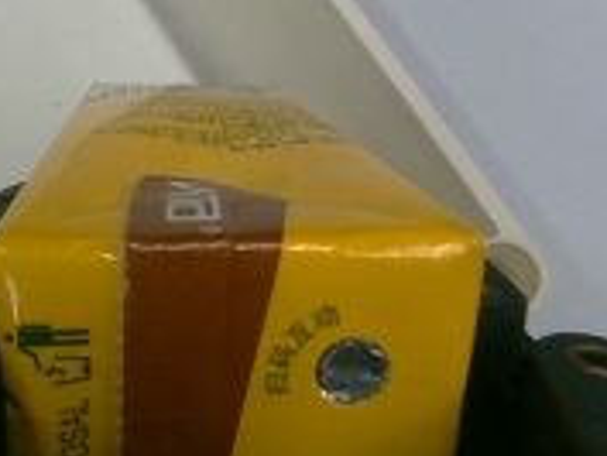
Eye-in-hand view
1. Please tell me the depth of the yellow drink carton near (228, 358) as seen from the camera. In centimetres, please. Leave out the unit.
6.9
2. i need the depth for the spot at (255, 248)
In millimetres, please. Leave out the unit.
67
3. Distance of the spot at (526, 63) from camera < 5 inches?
Nope.
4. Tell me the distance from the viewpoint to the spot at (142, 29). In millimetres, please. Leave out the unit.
261
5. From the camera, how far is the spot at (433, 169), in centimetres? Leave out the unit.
18.8
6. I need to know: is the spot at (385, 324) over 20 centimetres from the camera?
Nope.
